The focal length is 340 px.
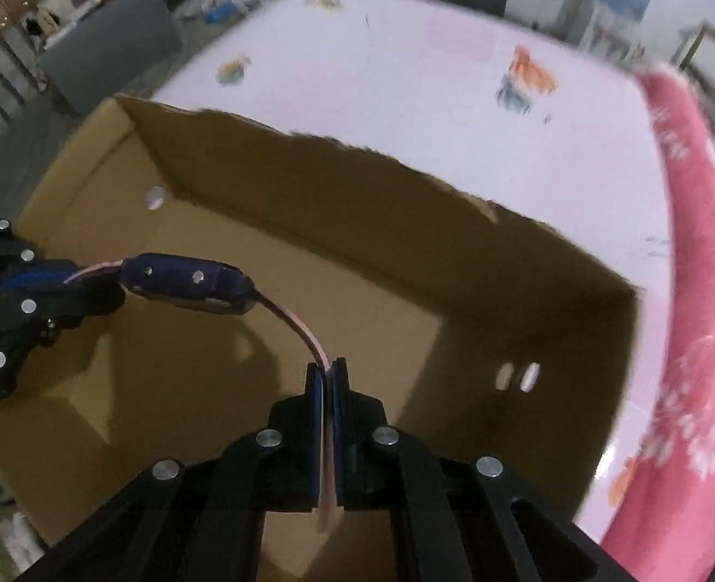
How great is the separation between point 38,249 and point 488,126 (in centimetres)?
39.1

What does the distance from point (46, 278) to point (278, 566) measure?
23.6cm

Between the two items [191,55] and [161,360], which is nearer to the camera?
[161,360]

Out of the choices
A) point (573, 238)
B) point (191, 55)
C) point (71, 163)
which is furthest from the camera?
point (191, 55)

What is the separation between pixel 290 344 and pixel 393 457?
155 millimetres

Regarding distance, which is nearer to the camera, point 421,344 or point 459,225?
point 459,225

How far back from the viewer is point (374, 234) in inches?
7.48

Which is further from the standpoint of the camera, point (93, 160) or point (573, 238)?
point (573, 238)

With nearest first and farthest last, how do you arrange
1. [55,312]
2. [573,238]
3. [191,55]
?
[55,312], [573,238], [191,55]

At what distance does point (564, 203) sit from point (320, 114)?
240mm

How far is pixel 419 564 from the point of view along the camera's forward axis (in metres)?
0.044

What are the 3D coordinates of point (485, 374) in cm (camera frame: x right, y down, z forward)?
(8.9, 5.7, 21.5)

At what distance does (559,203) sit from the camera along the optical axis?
0.835ft

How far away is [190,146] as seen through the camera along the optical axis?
18.0cm

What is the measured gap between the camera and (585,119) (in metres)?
0.284

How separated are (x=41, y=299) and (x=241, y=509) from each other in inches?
4.99

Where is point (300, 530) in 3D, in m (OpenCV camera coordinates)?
(-0.034, 0.164, 0.184)

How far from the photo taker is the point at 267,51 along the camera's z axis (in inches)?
12.45

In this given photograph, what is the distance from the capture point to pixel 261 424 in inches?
8.12

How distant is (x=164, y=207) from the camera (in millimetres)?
242

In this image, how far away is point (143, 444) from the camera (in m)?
0.196

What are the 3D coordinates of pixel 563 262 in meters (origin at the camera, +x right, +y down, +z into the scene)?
(0.093, -0.013, 0.129)

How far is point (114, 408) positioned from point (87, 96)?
143.8cm
